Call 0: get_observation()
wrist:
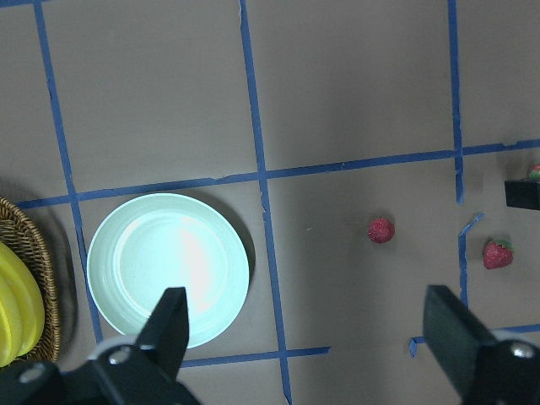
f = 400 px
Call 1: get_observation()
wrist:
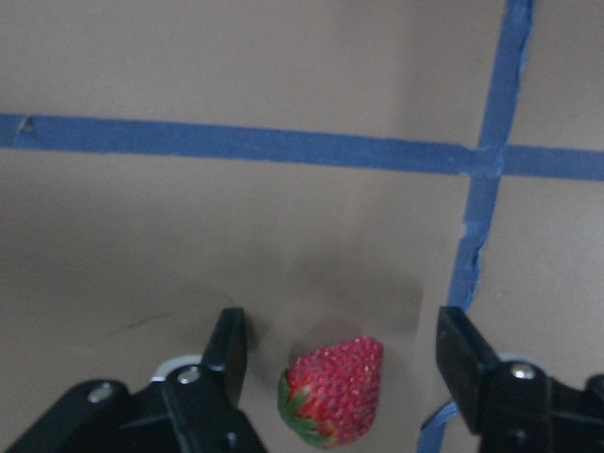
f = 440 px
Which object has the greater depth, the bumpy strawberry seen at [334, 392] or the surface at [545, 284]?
the surface at [545, 284]
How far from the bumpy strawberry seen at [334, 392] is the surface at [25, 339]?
about 10 cm
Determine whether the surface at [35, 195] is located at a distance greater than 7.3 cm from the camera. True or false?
true
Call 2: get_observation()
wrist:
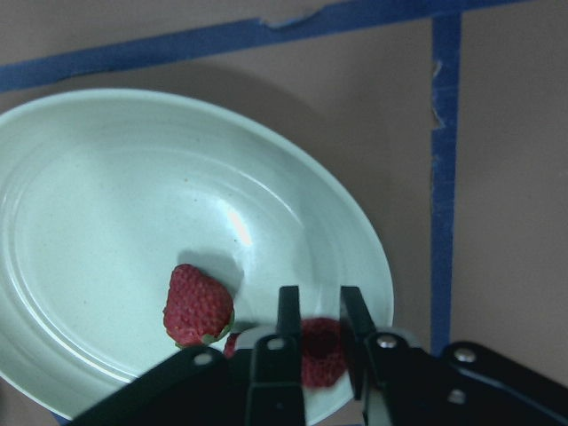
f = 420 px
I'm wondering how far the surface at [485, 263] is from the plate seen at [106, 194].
about 17 cm
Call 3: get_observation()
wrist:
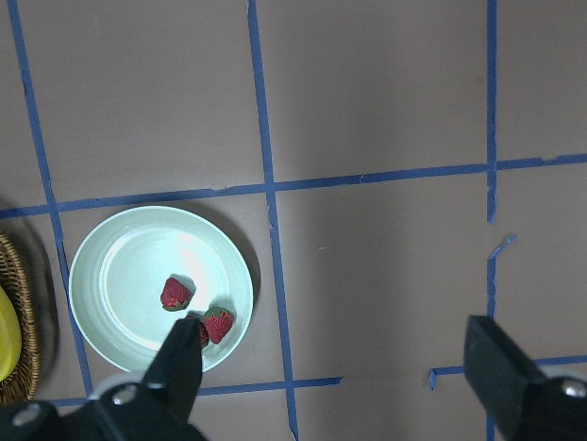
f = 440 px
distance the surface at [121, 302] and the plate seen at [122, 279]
about 3 cm
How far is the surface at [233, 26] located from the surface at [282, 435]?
about 47 cm
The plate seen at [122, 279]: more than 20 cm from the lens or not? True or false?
true
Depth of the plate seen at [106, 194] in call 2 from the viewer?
about 18 cm
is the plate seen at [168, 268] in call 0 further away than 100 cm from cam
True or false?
false
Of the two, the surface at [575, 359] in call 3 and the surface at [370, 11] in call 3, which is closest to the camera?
the surface at [370, 11] in call 3
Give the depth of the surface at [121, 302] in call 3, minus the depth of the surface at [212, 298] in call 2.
31 cm
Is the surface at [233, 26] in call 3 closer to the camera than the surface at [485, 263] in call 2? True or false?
false
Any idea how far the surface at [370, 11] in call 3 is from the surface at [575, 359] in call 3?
about 46 cm
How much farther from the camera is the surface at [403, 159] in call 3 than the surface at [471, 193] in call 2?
29 cm
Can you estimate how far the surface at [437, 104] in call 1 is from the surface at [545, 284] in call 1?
about 8 cm
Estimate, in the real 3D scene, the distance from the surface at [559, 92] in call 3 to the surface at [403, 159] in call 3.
about 17 cm
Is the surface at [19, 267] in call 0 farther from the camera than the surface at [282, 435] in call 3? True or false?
false
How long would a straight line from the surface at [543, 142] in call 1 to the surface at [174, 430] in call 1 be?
about 13 cm
